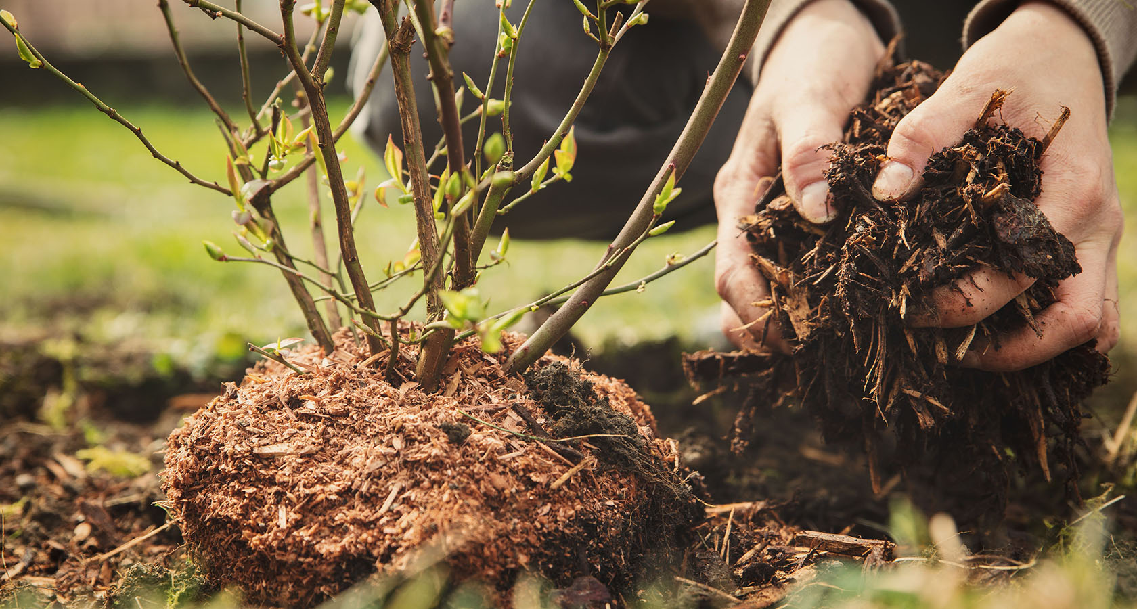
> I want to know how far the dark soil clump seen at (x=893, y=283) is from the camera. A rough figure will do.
33 centimetres
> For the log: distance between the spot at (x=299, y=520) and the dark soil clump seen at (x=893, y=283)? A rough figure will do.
25 centimetres
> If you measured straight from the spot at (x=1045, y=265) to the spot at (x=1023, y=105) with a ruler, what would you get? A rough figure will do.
8 centimetres
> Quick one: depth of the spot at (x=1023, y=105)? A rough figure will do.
34 centimetres
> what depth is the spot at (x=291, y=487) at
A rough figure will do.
30 centimetres
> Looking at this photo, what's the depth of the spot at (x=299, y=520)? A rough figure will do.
30 centimetres
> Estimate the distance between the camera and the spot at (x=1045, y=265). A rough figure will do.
31 centimetres
